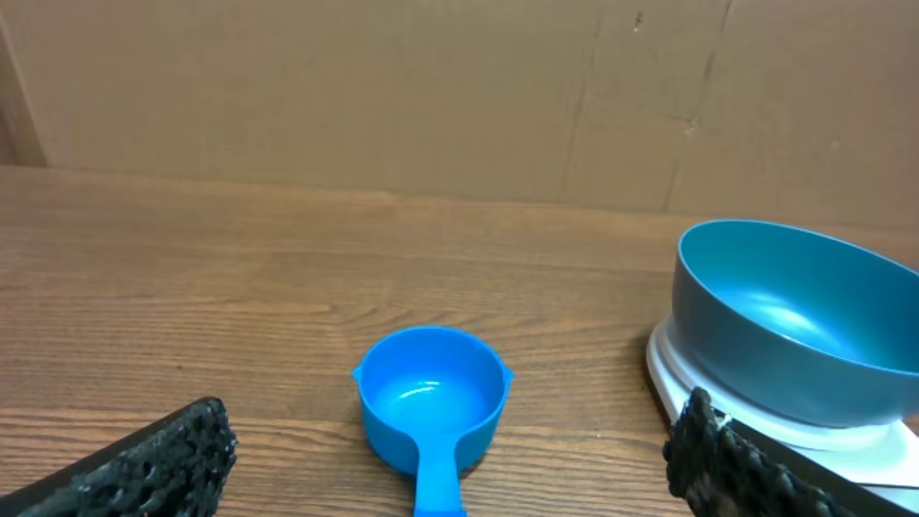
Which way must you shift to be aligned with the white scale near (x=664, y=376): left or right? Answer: right
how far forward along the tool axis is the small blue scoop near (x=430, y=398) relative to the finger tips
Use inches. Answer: 7
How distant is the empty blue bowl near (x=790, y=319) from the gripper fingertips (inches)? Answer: 14
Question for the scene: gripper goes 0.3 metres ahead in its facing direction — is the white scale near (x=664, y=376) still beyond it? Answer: no
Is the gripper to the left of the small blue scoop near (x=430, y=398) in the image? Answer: no
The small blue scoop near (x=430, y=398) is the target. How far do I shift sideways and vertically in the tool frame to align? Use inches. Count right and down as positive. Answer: (-1, 6)
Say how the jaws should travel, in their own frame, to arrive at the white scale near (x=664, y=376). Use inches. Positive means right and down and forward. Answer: (6, 6, 7)
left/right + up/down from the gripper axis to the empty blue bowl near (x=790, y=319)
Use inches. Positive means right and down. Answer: (10, 5)
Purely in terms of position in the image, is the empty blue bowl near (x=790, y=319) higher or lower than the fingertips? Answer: higher
